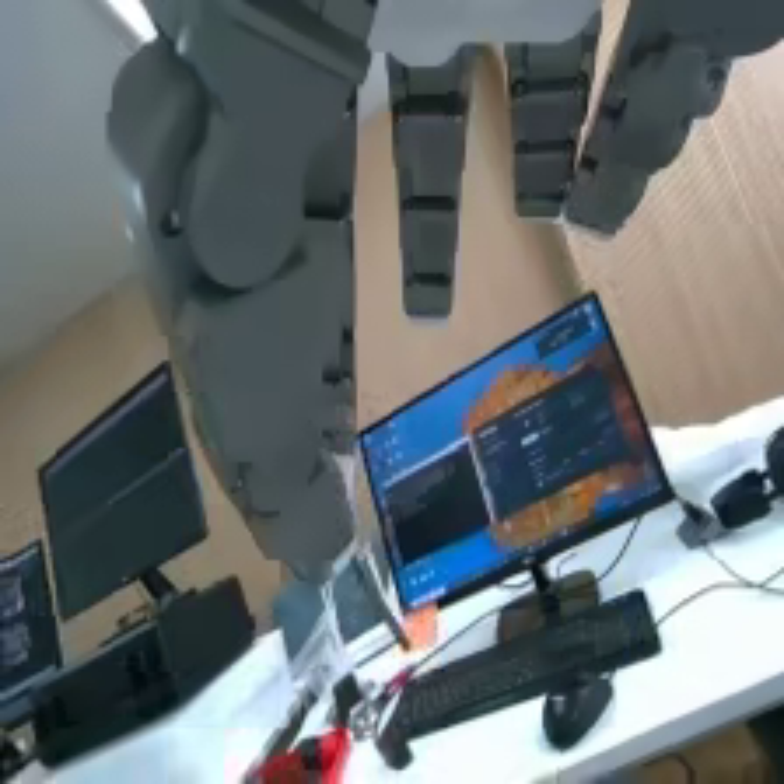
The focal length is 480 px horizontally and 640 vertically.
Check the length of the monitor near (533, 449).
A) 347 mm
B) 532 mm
B
